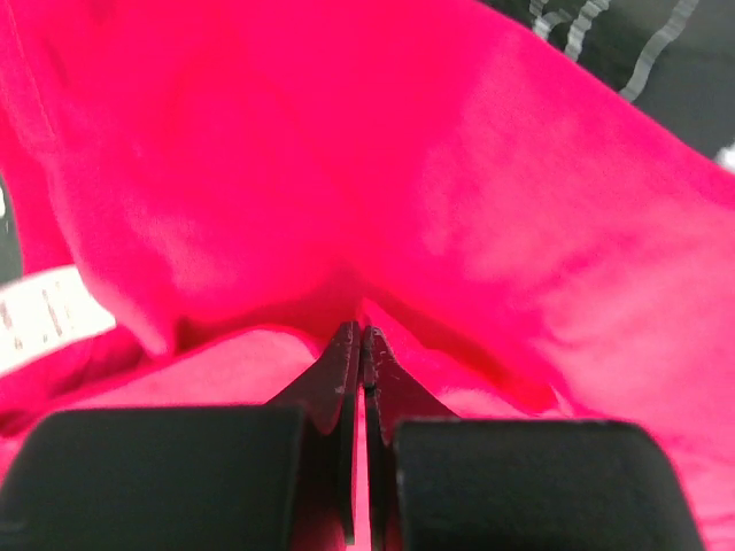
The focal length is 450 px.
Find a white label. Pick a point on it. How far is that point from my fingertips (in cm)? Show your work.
Where the fingertips would meet: at (363, 337), depth ~ 14.9 cm
White label: at (49, 312), depth ~ 13.7 cm
Ahead = object depth - fingertip depth = 13.7 - 14.9 = -1.2 cm
Right of the fingertips ~ -9.7 cm
Down from the fingertips ~ -0.9 cm
Distance = sqrt(ahead**2 + right**2 + down**2) = sqrt((-1.2)**2 + (-9.7)**2 + (-0.9)**2) = 9.8 cm
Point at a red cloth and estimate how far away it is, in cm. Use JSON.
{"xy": [287, 169], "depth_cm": 14.1}
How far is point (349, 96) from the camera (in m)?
0.135
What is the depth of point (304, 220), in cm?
15.1
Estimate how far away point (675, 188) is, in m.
0.155
